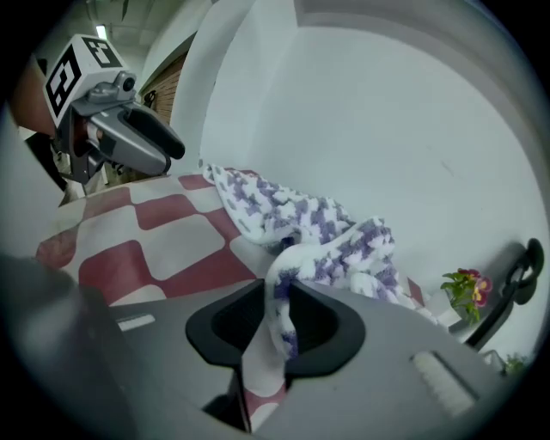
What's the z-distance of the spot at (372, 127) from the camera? 0.242 m.
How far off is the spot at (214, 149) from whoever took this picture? 0.348 m.
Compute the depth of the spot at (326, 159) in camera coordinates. 0.334 m.
